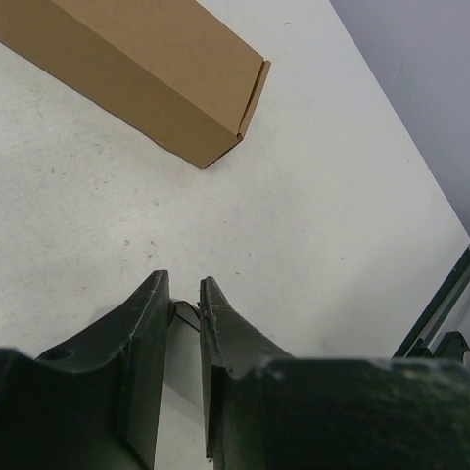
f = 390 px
Q: What lateral offset do the fingertips have to make up to be aligned with the brown cardboard box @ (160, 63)?
A: left 2 centimetres
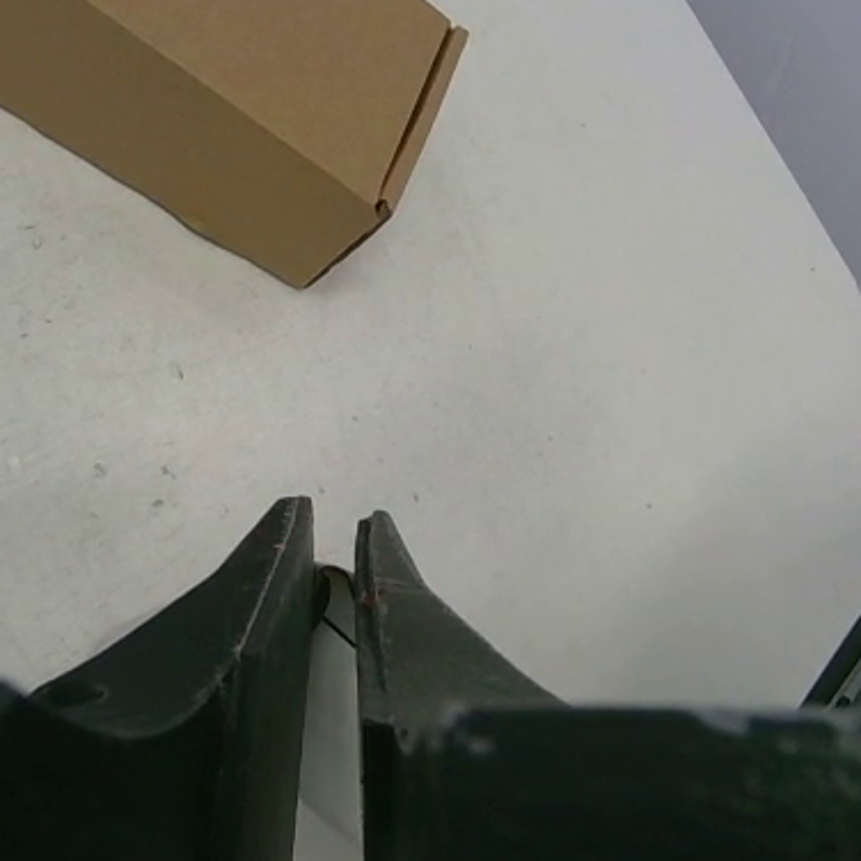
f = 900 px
Q: What lateral offset do the fingertips have to make up to be aligned with the brown cardboard box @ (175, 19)?
A: left 4 centimetres
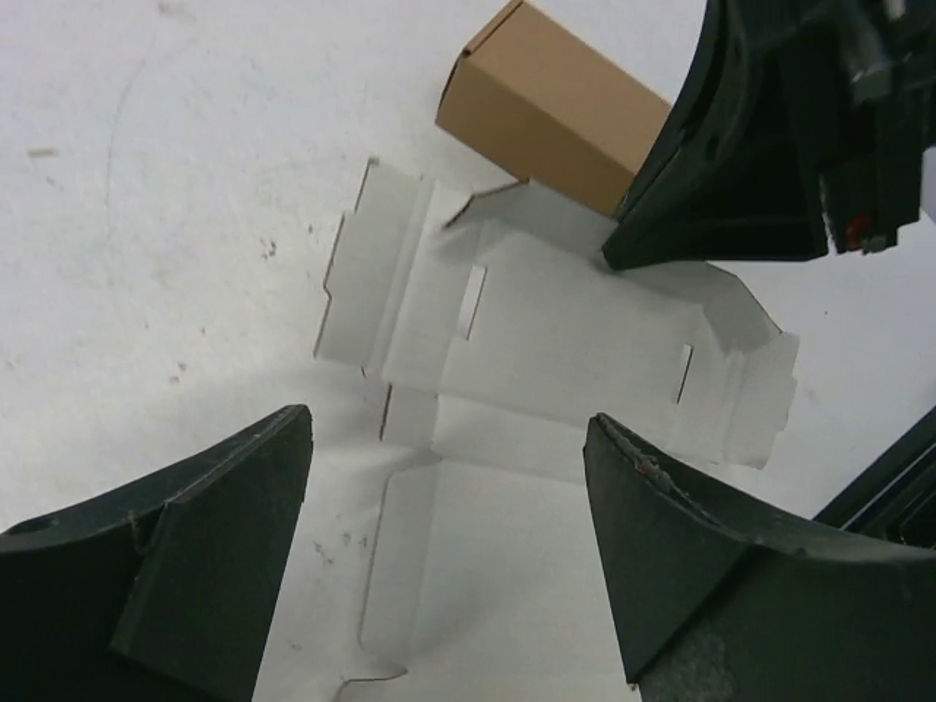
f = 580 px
Q: What lateral offset do the fingertips have to make up to be aligned with the brown cardboard box @ (534, 98)?
A: right 4 centimetres
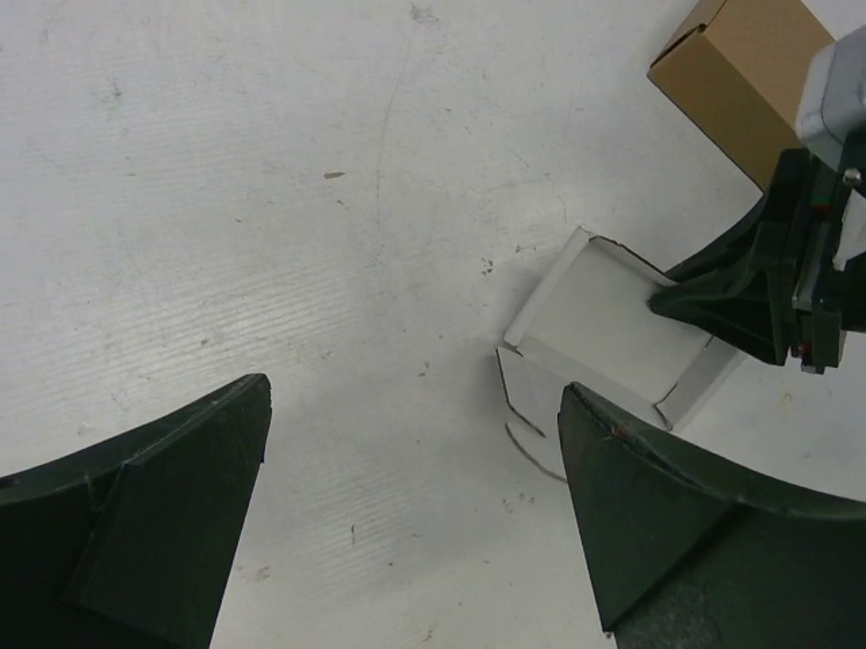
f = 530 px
Q: What lateral offset do the fingertips have to make up to be aligned with the brown cardboard box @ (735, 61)?
A: right 21 centimetres
